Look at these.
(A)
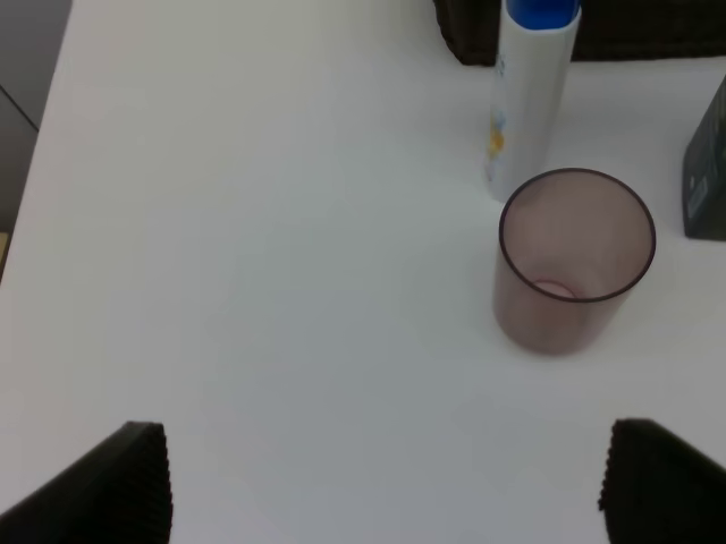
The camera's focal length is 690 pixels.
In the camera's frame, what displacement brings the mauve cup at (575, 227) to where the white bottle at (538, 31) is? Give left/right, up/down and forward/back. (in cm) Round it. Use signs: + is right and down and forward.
(-3, -8, -5)
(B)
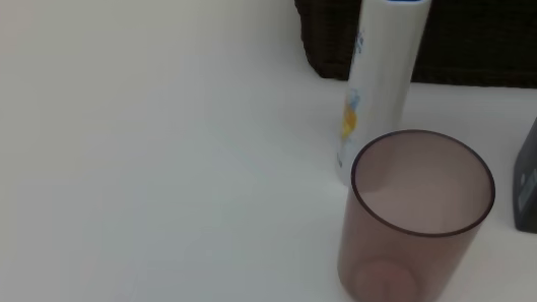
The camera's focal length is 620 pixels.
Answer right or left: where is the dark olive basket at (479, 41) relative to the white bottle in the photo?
right
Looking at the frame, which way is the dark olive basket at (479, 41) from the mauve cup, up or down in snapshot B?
up
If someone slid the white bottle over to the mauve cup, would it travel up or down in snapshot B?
down
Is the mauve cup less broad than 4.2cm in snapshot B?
no
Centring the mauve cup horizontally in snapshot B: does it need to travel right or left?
left
